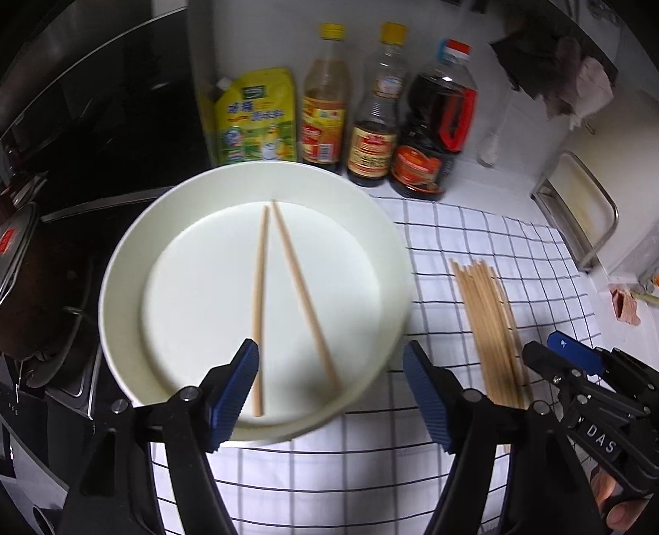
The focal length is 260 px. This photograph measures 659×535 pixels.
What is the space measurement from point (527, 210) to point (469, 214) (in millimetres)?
230

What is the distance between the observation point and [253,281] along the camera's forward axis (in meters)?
0.254

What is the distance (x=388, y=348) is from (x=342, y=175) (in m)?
0.312

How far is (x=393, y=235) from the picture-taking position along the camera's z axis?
230mm

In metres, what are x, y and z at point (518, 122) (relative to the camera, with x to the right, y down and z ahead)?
(0.355, -0.279, 0.330)

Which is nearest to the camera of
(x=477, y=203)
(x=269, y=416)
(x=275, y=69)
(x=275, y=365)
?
(x=269, y=416)

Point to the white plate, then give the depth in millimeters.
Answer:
(122, 264), 203 millimeters

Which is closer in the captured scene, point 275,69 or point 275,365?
point 275,365

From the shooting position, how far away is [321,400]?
19.4 centimetres

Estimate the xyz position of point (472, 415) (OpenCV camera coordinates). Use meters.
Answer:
(0.045, 0.046, 0.062)

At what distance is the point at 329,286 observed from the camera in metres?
0.259

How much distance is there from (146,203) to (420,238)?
0.450 metres

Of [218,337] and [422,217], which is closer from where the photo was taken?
[218,337]

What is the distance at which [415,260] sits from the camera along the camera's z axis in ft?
1.036

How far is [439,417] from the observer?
0.069 metres

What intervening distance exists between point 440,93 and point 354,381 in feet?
1.124

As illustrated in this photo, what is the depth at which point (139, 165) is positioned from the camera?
1.049 ft

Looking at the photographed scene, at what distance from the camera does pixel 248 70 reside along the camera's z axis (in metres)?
0.291
